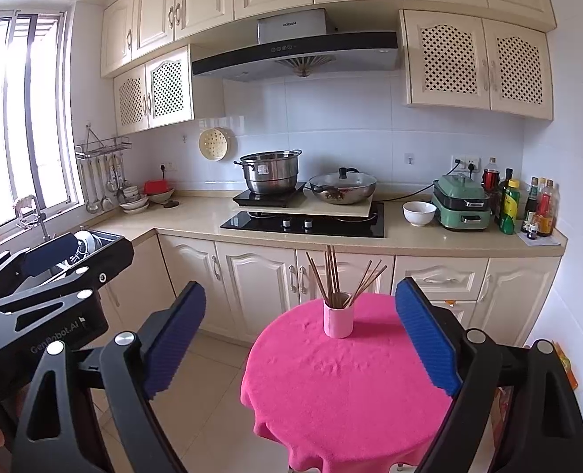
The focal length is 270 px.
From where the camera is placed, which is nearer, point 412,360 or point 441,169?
point 412,360

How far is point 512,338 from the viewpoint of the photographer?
977mm

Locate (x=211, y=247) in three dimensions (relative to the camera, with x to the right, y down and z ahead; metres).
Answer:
(-0.385, 0.055, 1.274)

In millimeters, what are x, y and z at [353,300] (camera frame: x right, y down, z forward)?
(157, 165, 668)

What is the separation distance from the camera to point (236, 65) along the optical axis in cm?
97.1

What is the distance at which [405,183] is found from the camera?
1403mm

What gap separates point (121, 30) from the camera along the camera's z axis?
42.11 inches

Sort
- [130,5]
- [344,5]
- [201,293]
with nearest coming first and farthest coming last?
1. [201,293]
2. [344,5]
3. [130,5]

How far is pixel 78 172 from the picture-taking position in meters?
1.29

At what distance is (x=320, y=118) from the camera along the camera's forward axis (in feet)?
4.61

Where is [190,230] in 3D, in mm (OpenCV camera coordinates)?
(-502, -21, 1286)

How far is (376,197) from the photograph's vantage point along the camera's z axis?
1485mm

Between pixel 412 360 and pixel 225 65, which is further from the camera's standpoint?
pixel 225 65

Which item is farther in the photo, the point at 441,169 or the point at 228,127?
the point at 228,127

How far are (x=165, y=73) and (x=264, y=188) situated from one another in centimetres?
93.1

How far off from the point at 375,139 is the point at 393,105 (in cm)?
21.9

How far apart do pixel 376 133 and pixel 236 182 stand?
0.94m

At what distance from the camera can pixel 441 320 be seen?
0.09m

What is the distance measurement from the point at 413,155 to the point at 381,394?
4.030ft

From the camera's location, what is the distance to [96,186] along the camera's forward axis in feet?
4.74

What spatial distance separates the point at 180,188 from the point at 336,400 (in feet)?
6.02

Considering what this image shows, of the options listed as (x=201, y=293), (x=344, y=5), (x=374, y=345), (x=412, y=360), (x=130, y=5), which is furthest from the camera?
(x=130, y=5)

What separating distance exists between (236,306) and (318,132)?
3.464 feet
